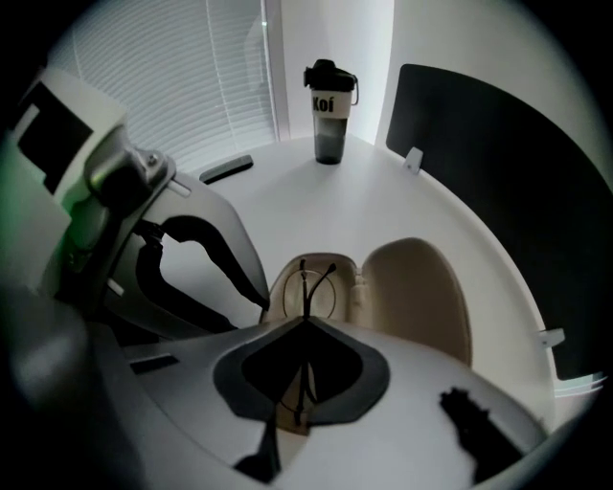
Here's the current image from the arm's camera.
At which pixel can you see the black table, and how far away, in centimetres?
no black table in view
What distance is the spot at pixel x=215, y=220 from the camera at (centimetres)? Number only.
8.4
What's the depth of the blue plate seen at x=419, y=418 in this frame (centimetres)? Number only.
no blue plate in this image
